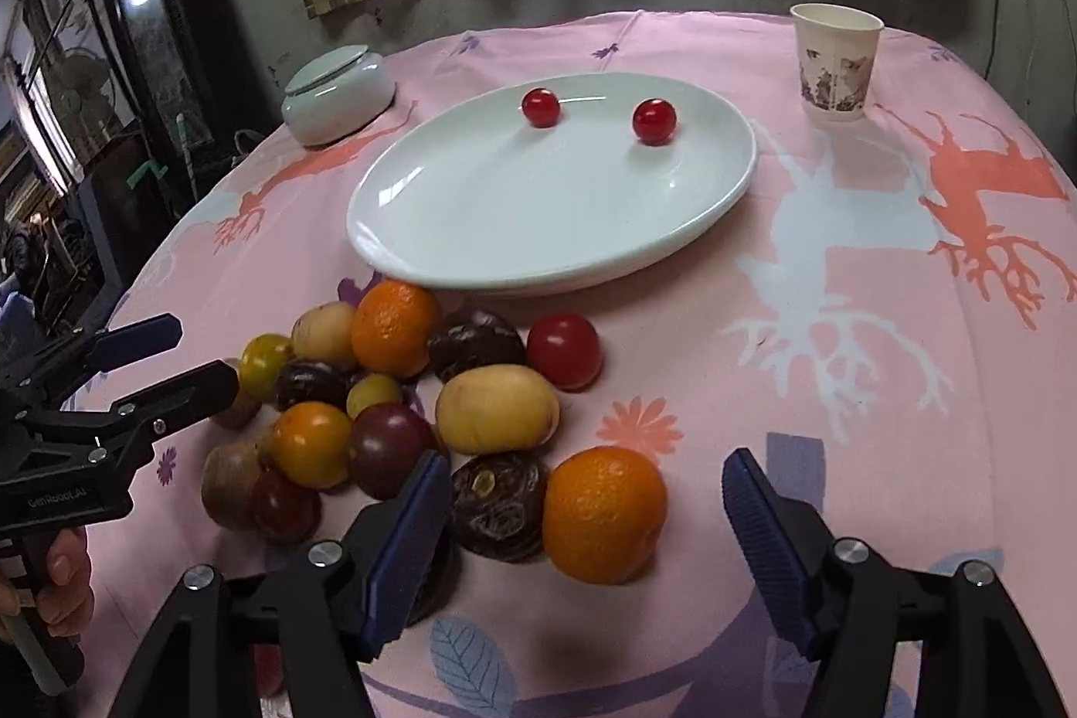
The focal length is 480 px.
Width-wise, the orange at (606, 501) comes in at four centimetres.
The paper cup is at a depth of twenty-five centimetres.
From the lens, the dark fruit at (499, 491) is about fifteen centimetres away.
